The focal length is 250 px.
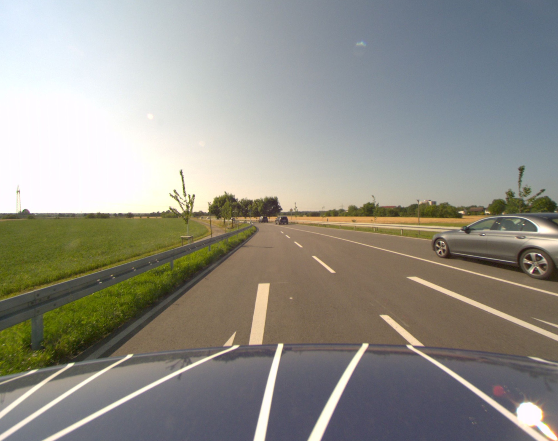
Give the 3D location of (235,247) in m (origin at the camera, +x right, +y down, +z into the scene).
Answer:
(-2.51, 1.54, 14.47)

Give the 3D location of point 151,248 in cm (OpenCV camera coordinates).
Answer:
(-1400, 304, 2775)

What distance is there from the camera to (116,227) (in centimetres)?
7052

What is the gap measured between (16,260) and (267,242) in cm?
2055

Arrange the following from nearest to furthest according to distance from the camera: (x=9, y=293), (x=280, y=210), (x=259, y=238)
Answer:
1. (x=9, y=293)
2. (x=259, y=238)
3. (x=280, y=210)

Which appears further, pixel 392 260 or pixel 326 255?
pixel 326 255

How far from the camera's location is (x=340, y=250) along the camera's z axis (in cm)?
1223

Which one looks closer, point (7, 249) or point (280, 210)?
point (7, 249)

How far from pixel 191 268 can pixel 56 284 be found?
12.5 m

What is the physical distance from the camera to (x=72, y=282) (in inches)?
598

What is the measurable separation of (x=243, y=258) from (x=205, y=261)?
1.99 m

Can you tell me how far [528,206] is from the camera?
13.5 metres

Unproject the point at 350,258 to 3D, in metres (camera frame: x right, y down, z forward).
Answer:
(2.78, 1.49, 9.74)

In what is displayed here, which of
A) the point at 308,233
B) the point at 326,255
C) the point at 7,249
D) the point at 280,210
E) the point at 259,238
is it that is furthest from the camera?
the point at 280,210

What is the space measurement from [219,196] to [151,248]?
51.8 metres

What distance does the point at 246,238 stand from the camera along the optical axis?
1986 cm

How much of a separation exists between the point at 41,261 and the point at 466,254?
91.7 ft

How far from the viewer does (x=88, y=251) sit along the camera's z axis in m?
26.2

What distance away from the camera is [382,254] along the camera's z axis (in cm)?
1049

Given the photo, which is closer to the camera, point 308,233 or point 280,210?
point 308,233

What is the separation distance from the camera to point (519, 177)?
13.7 metres

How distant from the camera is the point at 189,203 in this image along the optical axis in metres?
15.6

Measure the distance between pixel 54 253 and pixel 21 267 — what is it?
712 centimetres
